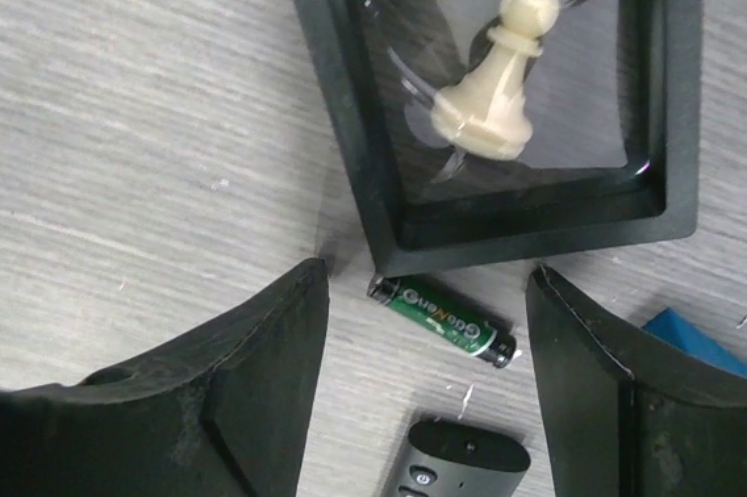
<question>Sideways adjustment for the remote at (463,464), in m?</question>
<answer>Right: 0.011 meters</answer>
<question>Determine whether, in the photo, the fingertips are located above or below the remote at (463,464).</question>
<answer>Above</answer>
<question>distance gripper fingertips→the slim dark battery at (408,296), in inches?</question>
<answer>0.3 inches</answer>
